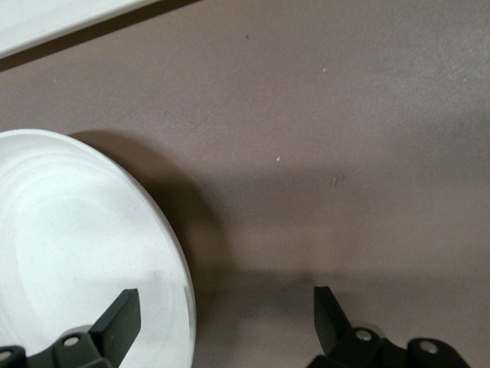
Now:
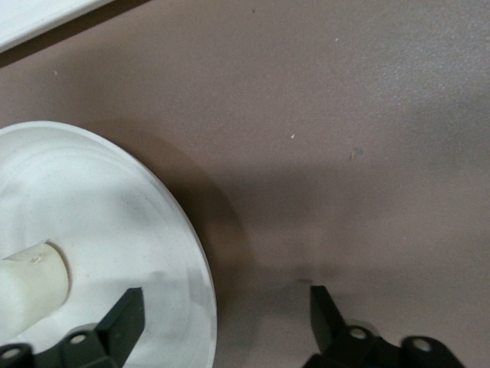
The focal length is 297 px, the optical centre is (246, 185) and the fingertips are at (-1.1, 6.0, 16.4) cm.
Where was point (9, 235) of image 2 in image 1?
[1, 234]
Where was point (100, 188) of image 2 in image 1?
[91, 195]
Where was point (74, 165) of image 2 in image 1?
[67, 171]
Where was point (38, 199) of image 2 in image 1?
[31, 201]
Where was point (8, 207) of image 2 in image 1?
[1, 207]
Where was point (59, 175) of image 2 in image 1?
[52, 179]
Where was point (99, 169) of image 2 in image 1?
[91, 175]
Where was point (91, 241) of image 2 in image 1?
[80, 245]
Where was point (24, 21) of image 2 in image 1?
[27, 30]
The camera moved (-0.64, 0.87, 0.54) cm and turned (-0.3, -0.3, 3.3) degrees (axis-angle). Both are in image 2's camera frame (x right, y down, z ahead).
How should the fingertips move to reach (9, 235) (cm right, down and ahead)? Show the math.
In image 1: (1, 234)
Lens distortion: small
Without the rotation = (1, 234) rotated by (0.3, 0.3, -3.3) degrees = (7, 246)
Parallax in y = 246 - 235 = 11 px
Pixels from centre = 246 - 185 = 61 px
Depth = (focal length * move down - pixels from centre * move ahead) / parallax = (297 * 0.87 - 61 * 0.54) / 11 = (258.39 - 32.94) / 11 = 225.45 / 11 = 20.5 cm
Right of the camera ~ -16.6 cm
Down from the camera ~ 3.5 cm
Offset = (right, down, depth) - fingertips = (-16.6, 3.5, 20.5) - (-1.1, 6.0, 16.4) = (-15.5, -2.5, 4.1) cm
Would the fingertips close on that exact spot? no
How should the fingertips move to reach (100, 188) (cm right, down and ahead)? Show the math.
In image 1: (91, 195)
Lens distortion: small
Without the rotation = (91, 195) rotated by (0.3, 0.3, -3.3) degrees = (94, 202)
Parallax in y = 202 - 188 = 14 px
Pixels from centre = 202 - 185 = 17 px
Depth = (focal length * move down - pixels from centre * move ahead) / parallax = (297 * 0.87 - 17 * 0.54) / 14 = (258.39 - 9.18) / 14 = 249.21 / 14 = 17.8 cm
Right of the camera = (x - centre x) * depth / focal length = (100 - 246) * 17.8 / 297 = -8.8 cm
Down from the camera = (y - centre y) * depth / focal length = (188 - 185) * 17.8 / 297 = 0.2 cm
Offset = (right, down, depth) - fingertips = (-8.8, 0.2, 17.8) - (-1.1, 6.0, 16.4) = (-7.7, -5.8, 1.4) cm
Would the fingertips close on that exact spot? no
